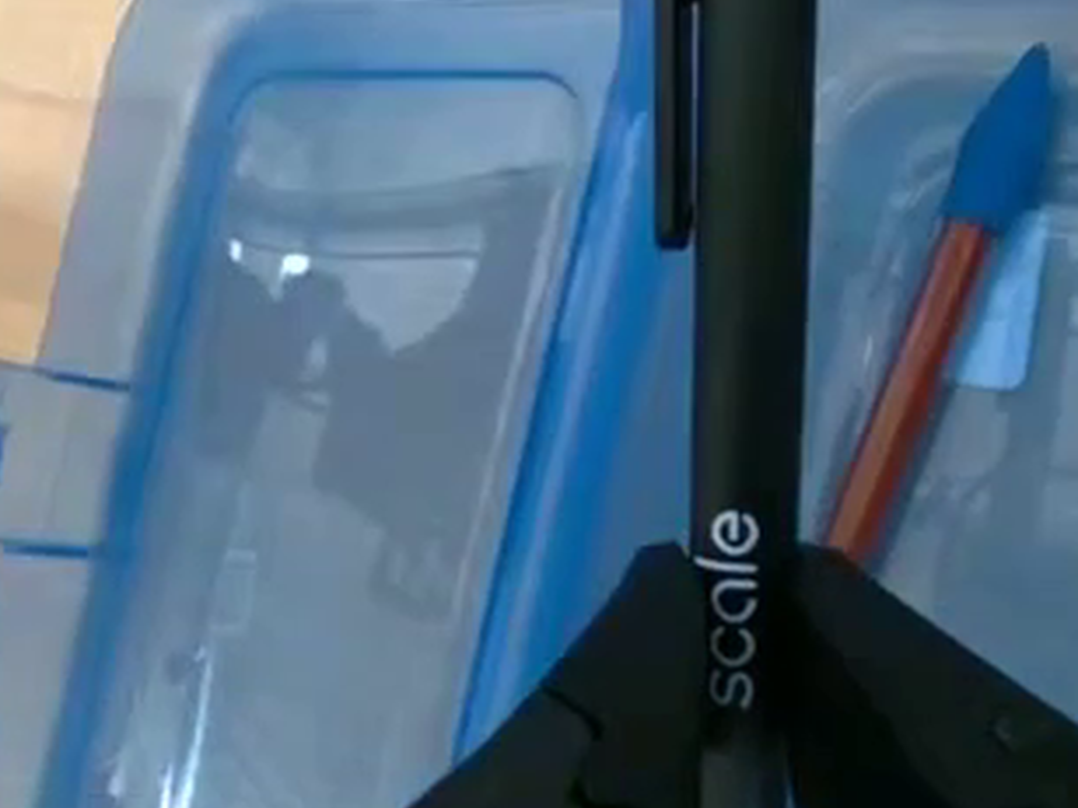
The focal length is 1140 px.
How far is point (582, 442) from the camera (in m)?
0.166
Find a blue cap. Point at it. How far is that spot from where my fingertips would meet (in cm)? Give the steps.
Where the fingertips would meet: at (734, 590), depth: about 10.9 cm
Blue cap: at (1006, 152), depth: about 14.4 cm
Forward = object depth - fingertip depth = 14.4 - 10.9 = 3.5 cm
Right of the fingertips: about 3.8 cm
Down from the fingertips: about -5.0 cm
Total distance = sqrt(forward^2 + right^2 + down^2) = sqrt(3.5^2 + 3.8^2 + (-5.0)^2) = 7.2 cm
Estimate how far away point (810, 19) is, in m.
0.094
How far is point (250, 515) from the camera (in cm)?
21.0
